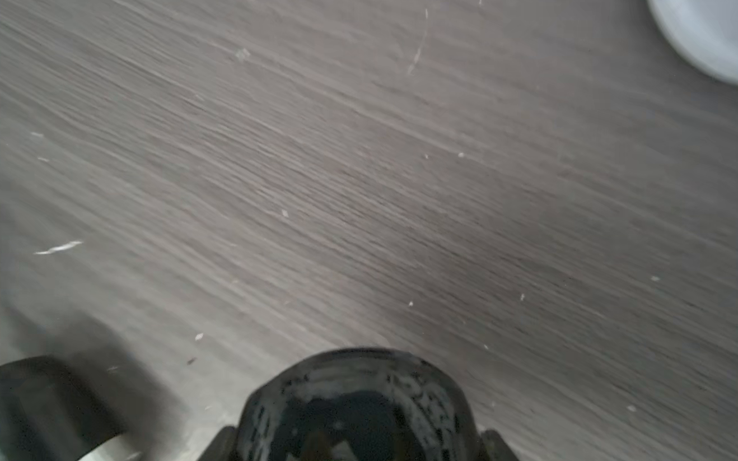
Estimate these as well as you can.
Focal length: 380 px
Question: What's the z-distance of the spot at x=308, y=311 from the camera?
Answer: About 161mm

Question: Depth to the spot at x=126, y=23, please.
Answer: About 195mm

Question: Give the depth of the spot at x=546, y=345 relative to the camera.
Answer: About 144mm

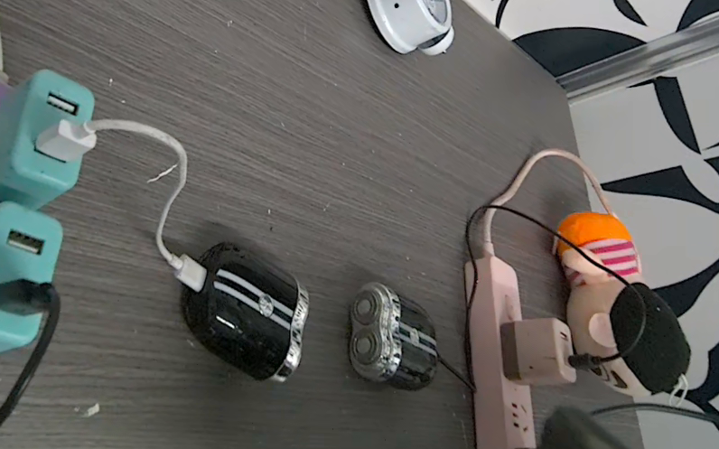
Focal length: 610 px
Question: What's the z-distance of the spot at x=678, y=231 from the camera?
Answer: About 885mm

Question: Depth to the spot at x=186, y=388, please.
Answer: About 319mm

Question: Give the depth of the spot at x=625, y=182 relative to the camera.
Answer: About 935mm

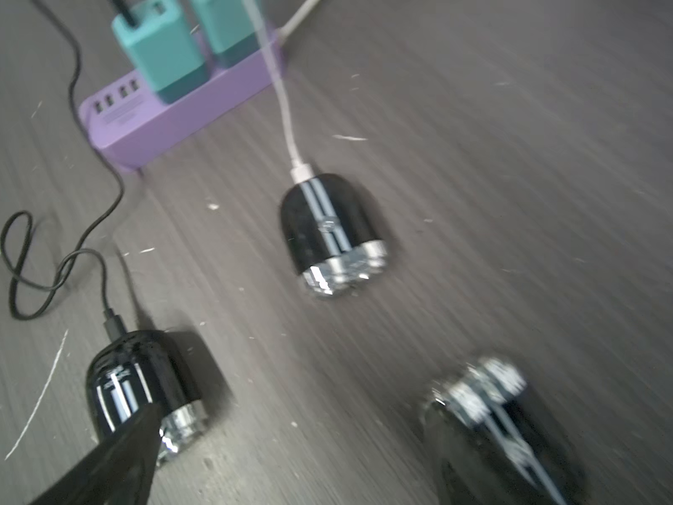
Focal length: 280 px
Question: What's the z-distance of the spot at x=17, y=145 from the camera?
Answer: About 219mm

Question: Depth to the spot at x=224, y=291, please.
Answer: About 188mm

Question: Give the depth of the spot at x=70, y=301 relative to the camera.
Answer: About 183mm

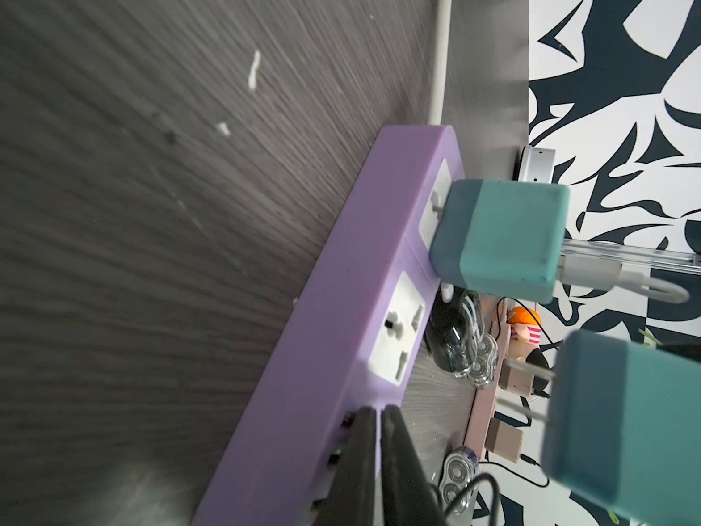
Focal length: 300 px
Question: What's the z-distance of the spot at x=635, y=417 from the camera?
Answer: About 69mm

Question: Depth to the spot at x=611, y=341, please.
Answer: About 78mm

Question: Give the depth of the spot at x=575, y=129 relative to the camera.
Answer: About 519mm

